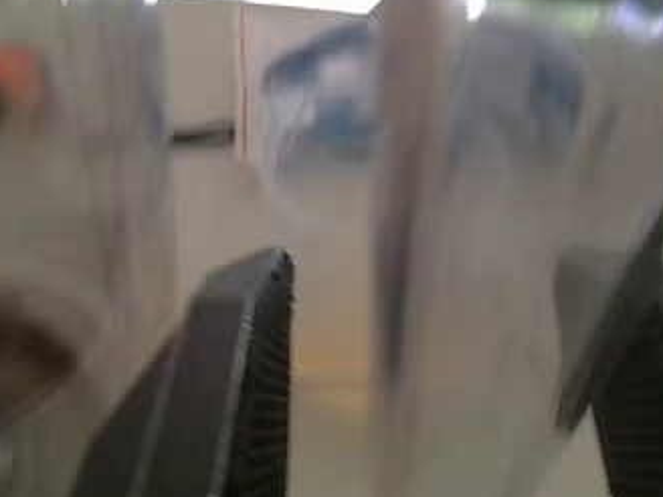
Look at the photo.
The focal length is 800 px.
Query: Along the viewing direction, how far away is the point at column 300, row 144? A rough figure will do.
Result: 42 cm
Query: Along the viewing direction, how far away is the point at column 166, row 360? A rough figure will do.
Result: 7 cm
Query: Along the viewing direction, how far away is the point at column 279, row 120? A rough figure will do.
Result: 42 cm
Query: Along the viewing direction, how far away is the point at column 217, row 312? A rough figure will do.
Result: 8 cm
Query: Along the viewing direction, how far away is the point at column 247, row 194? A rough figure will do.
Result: 39 cm
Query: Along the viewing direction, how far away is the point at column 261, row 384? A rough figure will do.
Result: 7 cm
